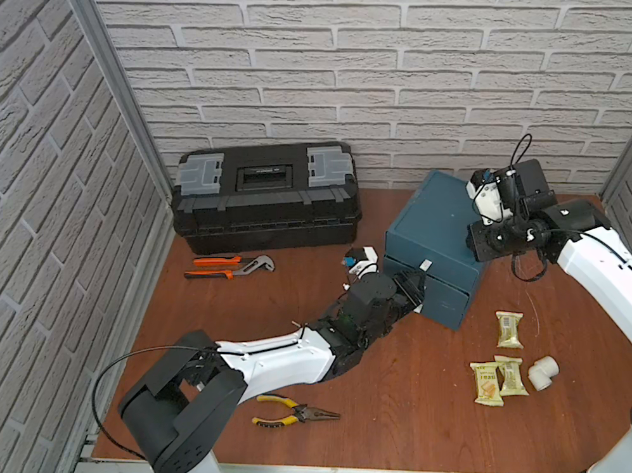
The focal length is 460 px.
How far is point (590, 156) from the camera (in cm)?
117.1
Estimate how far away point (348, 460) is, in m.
0.82
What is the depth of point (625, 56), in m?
0.97
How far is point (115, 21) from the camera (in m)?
0.92
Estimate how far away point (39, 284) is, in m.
0.77
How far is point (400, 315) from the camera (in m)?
0.79
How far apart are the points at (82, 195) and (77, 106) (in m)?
0.17
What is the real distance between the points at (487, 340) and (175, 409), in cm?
67.3
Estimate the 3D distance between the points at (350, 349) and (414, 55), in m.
0.64
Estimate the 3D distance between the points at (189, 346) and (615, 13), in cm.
96.6
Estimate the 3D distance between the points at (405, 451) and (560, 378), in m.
0.34
